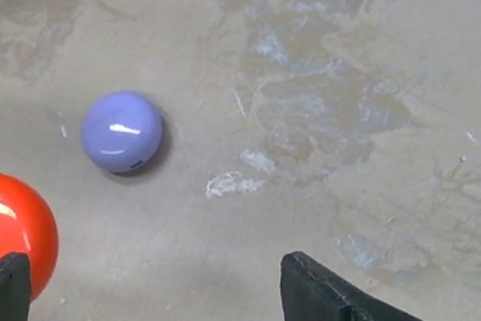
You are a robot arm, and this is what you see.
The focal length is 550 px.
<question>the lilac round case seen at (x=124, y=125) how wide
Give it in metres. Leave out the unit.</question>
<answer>0.05</answer>
